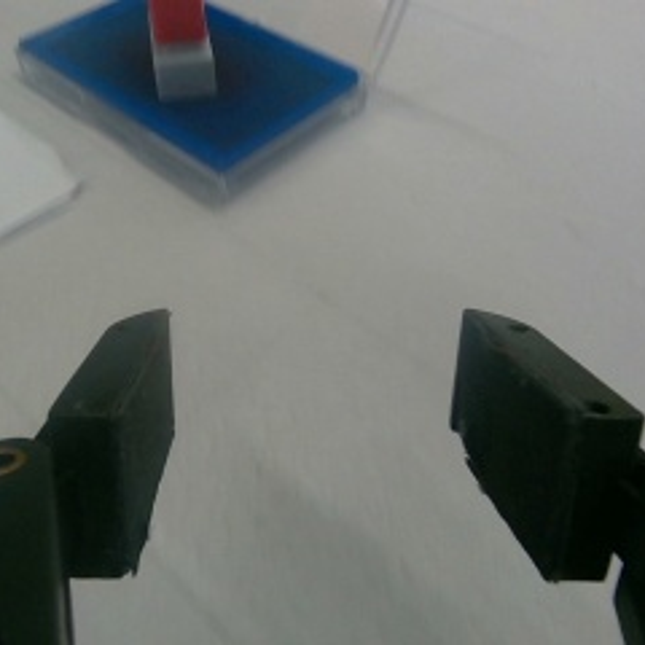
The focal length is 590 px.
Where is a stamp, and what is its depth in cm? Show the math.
Pixel: (178, 52)
Edge pixels: (151, 52), (210, 45)
Span in pixels = √((210 − 151)² + (52 − 45)²) = 59 px
Actual span ≈ 2.3 cm
Depth = focal length × actual span ÷ span in pixels = 590 × 2.3 ÷ 59 = 23.0 cm
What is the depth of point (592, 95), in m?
0.262
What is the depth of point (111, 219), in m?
0.216
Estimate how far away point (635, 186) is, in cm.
22.6
